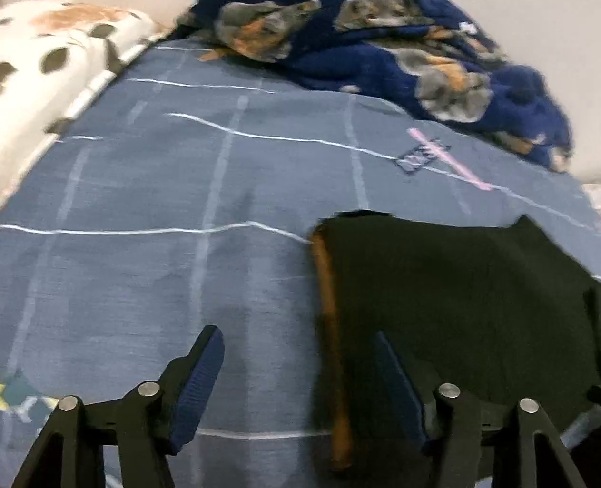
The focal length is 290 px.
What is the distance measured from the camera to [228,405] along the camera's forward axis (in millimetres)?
127

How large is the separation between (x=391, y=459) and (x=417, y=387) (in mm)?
73

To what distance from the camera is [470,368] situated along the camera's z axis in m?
0.15

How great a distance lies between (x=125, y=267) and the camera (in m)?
0.16

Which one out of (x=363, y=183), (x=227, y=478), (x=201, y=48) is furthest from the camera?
(x=201, y=48)

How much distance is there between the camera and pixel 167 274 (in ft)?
0.55

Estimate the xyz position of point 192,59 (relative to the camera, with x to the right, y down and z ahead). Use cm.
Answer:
(-16.3, -28.2, 35.9)

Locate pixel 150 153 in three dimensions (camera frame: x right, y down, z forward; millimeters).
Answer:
(-130, -79, 222)

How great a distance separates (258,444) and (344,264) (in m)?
0.11

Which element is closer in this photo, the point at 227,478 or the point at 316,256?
the point at 227,478

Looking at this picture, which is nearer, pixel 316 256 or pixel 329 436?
pixel 329 436

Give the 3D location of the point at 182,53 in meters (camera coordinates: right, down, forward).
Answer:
(-0.185, -0.305, 0.366)

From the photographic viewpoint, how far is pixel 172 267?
0.557 ft

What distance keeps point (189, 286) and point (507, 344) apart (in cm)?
22.3

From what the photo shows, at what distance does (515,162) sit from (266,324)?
20.96 inches

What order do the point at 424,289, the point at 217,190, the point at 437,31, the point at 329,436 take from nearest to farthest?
the point at 329,436
the point at 424,289
the point at 217,190
the point at 437,31

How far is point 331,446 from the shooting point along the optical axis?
123 millimetres

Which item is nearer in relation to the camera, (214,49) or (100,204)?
(100,204)

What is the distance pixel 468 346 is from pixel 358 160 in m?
0.20

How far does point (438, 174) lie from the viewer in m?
0.31

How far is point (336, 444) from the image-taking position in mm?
120

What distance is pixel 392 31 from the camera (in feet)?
1.00

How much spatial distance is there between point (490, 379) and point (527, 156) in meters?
0.52
